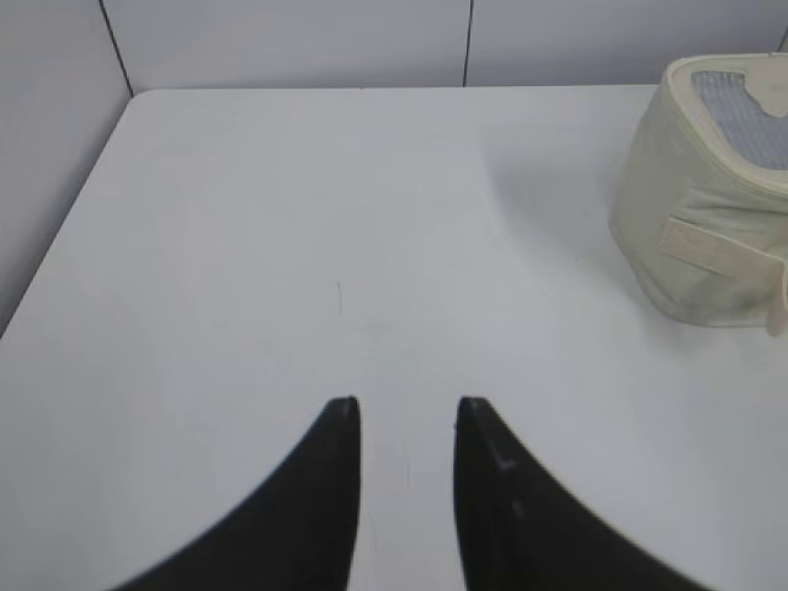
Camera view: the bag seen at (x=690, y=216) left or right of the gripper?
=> right
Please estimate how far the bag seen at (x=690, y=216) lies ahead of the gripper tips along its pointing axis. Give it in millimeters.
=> 313
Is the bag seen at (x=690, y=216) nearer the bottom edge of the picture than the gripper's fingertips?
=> no
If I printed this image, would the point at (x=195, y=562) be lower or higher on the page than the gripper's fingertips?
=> lower
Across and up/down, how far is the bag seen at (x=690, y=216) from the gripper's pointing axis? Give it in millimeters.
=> 202 right; 42 down
